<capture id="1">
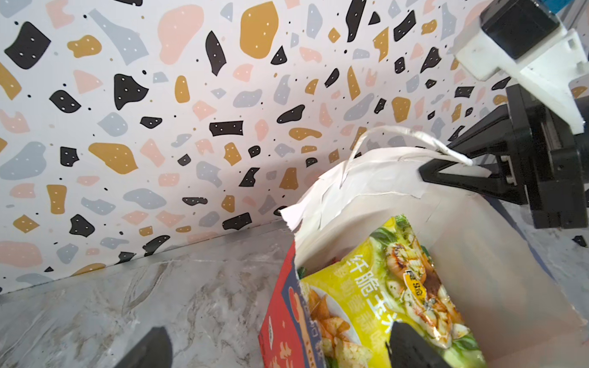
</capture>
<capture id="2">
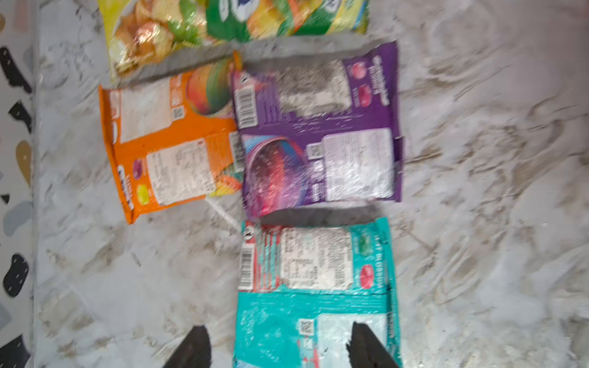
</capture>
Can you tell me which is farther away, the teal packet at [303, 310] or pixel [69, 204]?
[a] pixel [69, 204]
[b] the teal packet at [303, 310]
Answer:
a
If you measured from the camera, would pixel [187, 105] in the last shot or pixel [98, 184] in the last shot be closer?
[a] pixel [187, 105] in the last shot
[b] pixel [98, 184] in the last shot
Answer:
a
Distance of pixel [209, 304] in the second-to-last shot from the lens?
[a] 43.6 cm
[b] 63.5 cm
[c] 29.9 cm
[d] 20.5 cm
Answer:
a
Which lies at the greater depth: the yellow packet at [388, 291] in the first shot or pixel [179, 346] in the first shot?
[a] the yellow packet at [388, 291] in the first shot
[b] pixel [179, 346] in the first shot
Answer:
b
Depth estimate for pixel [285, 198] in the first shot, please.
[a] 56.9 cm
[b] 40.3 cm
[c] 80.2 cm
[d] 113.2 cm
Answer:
a
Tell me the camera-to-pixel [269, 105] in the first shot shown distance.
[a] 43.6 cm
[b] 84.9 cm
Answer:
a
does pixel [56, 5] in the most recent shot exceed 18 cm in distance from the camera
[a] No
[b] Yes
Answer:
b
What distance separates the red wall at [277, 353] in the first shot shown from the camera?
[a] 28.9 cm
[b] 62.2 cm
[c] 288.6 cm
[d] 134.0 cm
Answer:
a
